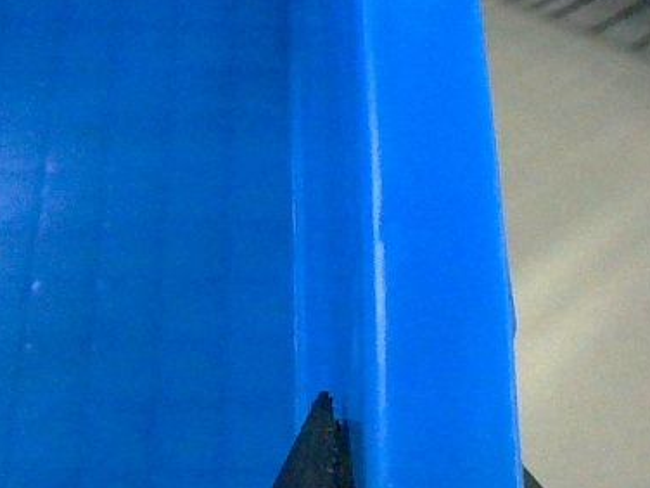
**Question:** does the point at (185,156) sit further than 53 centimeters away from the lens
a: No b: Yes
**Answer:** a

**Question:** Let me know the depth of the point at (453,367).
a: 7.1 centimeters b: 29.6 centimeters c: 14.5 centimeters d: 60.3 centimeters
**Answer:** a

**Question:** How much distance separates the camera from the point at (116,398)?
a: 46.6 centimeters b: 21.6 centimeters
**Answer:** b

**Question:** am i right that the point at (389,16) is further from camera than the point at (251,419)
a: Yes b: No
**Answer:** b

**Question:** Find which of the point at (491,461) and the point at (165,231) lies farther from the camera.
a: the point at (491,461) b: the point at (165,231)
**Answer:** b

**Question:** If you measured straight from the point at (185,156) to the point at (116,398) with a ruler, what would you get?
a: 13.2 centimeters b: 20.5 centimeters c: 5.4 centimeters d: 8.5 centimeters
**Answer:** d

